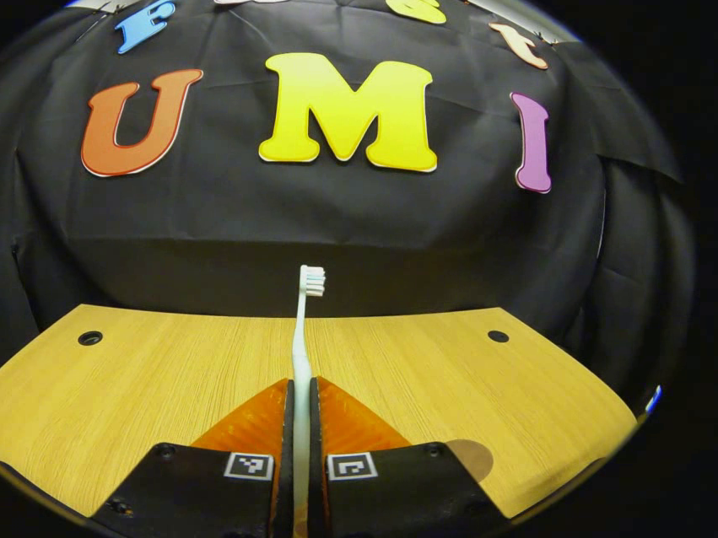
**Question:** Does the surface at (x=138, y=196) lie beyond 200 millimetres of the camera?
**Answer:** Yes

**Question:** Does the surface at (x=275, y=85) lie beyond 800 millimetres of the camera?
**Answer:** No

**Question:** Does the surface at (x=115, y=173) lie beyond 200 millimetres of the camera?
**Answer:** Yes

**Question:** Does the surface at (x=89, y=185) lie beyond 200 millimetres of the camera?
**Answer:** Yes

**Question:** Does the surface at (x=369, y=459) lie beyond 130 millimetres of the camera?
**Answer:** No

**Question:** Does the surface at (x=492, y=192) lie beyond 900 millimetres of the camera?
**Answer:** No

